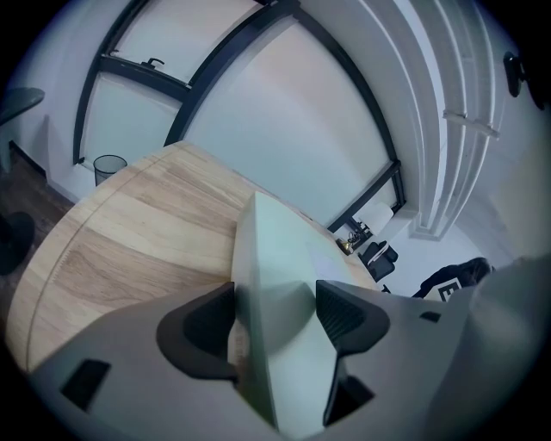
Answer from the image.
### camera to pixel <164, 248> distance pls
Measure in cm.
12.8 centimeters

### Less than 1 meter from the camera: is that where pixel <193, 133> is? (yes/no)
yes

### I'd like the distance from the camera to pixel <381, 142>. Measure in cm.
90.6 centimeters

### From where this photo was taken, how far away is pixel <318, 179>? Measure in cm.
103.8 centimeters

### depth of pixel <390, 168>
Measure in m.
1.052 meters

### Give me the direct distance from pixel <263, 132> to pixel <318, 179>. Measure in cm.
57.2 centimeters

